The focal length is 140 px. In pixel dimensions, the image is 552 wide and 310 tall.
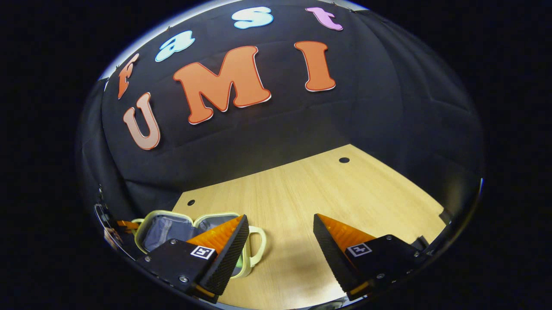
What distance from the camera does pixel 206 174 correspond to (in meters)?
0.66

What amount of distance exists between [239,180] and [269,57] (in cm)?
67.7

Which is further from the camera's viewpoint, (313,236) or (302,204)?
(302,204)

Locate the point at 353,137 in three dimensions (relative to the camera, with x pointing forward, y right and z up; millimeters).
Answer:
(709, 451, 144)

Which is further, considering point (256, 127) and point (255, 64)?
point (256, 127)

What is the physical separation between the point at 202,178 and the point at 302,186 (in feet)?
1.71

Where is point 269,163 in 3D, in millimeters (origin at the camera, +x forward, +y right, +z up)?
(702, -38, -24)

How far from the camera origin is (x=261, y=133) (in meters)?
0.59

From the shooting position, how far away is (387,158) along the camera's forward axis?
0.71 metres

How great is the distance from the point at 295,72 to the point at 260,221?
2.186ft

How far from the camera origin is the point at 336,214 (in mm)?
381

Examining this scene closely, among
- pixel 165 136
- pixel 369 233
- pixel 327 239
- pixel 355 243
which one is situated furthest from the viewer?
pixel 165 136

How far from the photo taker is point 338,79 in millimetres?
500

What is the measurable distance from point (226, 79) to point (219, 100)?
0.343 ft

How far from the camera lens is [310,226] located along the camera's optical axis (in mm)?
371

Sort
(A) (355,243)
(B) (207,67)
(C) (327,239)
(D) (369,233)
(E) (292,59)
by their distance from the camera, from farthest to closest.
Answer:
(E) (292,59) → (B) (207,67) → (D) (369,233) → (C) (327,239) → (A) (355,243)

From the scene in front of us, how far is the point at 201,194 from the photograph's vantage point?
0.66 m

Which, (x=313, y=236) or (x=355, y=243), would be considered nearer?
(x=355, y=243)

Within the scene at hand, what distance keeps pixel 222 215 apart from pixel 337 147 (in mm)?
686

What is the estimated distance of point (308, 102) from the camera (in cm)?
54.9

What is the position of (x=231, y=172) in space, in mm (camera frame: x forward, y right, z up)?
(689, -237, -81)

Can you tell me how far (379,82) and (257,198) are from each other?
3.066ft

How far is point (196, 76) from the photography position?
0.37 metres
